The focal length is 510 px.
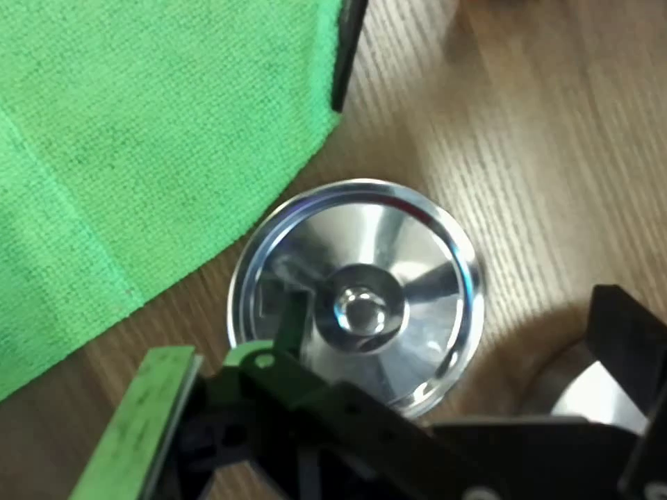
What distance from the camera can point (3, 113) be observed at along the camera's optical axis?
0.595ft

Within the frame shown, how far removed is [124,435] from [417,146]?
143mm

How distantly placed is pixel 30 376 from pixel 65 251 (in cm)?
4.7

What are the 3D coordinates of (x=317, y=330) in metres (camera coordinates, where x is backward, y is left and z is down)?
(-0.198, 0.006, 0.031)

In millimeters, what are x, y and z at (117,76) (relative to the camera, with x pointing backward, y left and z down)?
(-183, 75, -61)

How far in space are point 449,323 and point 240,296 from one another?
8.2 centimetres

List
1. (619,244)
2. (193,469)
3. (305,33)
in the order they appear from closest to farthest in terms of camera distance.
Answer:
(193,469)
(305,33)
(619,244)

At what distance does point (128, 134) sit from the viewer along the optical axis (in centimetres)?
18.5

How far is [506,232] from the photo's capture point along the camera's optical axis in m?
0.20

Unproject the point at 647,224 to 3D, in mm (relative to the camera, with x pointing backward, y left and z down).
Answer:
(-204, -130, -11)

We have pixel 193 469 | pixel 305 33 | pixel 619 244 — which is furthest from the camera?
pixel 619 244

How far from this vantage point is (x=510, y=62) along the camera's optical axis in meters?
0.19

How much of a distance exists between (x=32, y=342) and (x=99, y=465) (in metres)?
0.12

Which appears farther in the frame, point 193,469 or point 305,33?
point 305,33

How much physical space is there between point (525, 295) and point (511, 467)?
13.2 centimetres

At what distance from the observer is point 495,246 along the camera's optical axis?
201 millimetres

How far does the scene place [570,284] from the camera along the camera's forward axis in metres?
0.20

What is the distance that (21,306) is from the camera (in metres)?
0.19

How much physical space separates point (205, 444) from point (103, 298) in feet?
0.39

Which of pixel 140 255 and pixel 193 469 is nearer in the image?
pixel 193 469

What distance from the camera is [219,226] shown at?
0.626 feet

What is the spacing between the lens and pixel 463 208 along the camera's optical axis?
19.8 cm
